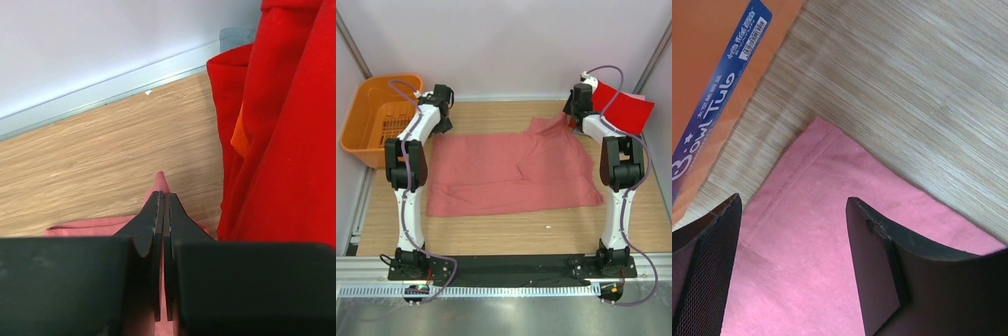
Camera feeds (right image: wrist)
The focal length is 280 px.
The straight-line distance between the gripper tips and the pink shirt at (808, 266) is 0.096 m.
